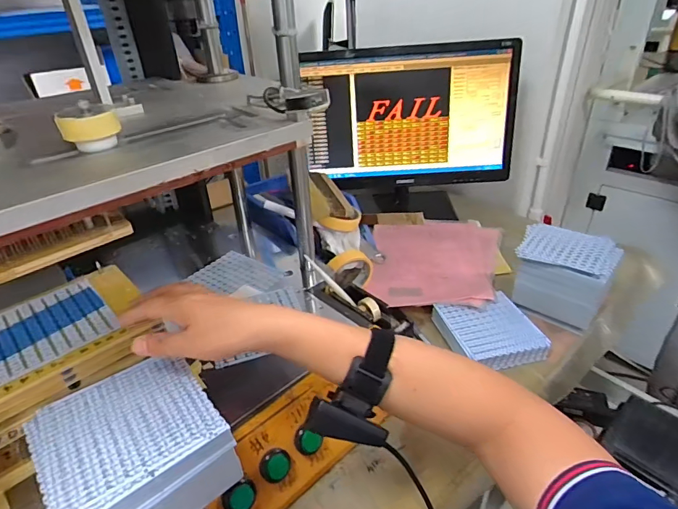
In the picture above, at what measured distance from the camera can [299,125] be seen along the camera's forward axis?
43.9 cm

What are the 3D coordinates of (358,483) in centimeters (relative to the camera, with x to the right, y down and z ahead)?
(2.1, 25.1, 47.7)

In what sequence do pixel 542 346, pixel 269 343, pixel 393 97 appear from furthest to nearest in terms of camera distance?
pixel 393 97 > pixel 542 346 > pixel 269 343

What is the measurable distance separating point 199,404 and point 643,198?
1427 millimetres

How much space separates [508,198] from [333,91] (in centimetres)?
47.7

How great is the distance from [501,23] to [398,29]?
0.282 m

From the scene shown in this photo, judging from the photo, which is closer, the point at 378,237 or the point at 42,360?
the point at 42,360

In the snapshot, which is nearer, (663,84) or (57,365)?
(57,365)

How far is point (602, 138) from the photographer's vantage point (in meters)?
1.143

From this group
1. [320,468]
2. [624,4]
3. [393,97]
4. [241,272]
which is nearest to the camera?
[320,468]

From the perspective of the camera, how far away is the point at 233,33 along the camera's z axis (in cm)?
176.8

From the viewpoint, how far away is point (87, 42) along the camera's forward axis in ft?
1.432

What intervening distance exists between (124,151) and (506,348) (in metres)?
0.518

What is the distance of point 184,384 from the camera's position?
389mm

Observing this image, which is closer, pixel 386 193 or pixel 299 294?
pixel 299 294

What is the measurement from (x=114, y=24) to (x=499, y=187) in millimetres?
820

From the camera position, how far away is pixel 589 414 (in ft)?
2.429

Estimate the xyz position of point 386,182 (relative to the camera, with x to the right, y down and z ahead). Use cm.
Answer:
(12.0, -18.2, 110.1)

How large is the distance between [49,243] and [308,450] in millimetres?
318

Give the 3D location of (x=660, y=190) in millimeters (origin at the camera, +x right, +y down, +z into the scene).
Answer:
(893, -177, 1207)

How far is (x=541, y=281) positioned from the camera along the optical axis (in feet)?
2.118

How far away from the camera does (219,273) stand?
67.2 cm

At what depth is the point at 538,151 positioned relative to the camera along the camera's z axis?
95.7cm
